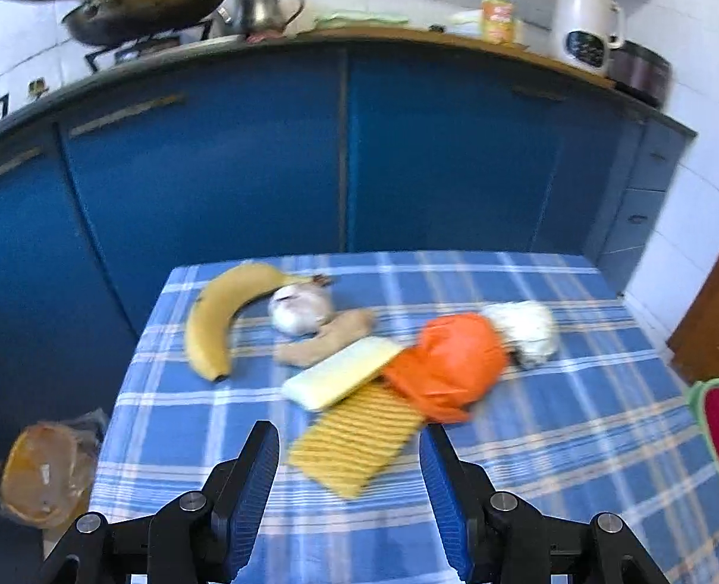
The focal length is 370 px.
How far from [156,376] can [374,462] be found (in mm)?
203

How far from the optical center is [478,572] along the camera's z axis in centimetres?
5.7

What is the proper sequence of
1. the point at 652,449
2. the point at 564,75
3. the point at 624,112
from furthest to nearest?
the point at 624,112 → the point at 564,75 → the point at 652,449

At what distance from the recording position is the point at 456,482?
81mm

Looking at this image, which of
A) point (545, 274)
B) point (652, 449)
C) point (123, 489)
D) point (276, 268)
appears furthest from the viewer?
point (545, 274)

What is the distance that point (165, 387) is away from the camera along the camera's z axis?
0.271m

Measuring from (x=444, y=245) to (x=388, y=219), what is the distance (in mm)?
146

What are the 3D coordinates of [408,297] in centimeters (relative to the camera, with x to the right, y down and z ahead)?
(4.9, 0.5, 36.3)

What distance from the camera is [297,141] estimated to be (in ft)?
1.536

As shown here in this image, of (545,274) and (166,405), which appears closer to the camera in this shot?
(166,405)

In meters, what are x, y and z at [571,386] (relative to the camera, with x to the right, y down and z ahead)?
(0.190, 0.079, 0.281)

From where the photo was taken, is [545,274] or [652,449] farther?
[545,274]

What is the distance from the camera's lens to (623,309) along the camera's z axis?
372 mm

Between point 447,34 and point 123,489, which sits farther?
point 447,34

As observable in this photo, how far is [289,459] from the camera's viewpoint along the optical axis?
0.220 metres

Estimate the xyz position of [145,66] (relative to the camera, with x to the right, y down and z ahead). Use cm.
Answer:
(-24.4, -27.4, 31.6)

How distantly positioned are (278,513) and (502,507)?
0.180 meters

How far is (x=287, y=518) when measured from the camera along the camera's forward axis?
19.6 centimetres

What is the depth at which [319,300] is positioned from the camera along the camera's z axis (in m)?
0.315

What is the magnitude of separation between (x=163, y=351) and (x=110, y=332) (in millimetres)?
300

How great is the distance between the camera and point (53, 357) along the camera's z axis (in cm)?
46.6

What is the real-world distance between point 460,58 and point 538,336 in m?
0.437

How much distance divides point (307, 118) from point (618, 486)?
53.0 cm
